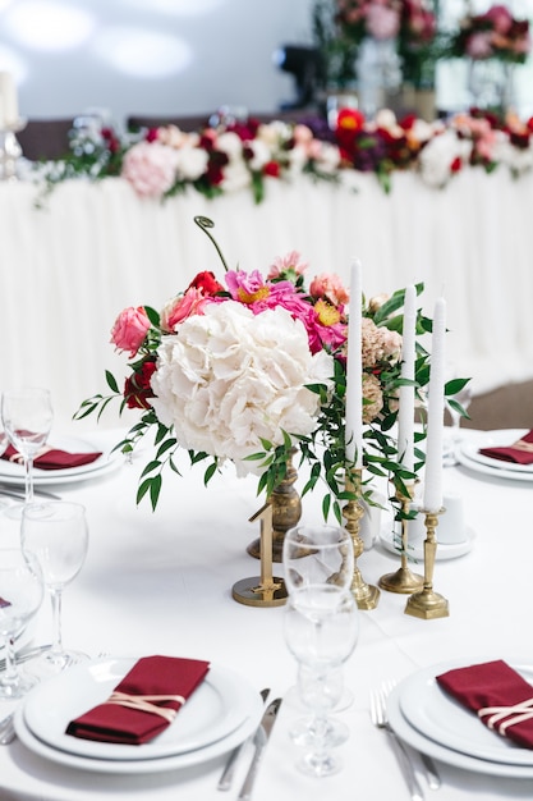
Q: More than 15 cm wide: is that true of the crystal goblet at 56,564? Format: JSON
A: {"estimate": false}
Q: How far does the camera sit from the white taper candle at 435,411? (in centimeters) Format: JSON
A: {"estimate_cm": 193.7}
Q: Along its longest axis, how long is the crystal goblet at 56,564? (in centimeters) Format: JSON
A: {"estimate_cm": 19.0}
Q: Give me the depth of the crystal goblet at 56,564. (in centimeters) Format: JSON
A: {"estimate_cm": 183.6}
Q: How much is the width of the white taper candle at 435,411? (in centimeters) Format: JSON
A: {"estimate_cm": 1.8}
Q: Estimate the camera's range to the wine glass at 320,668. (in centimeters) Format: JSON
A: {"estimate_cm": 161.6}
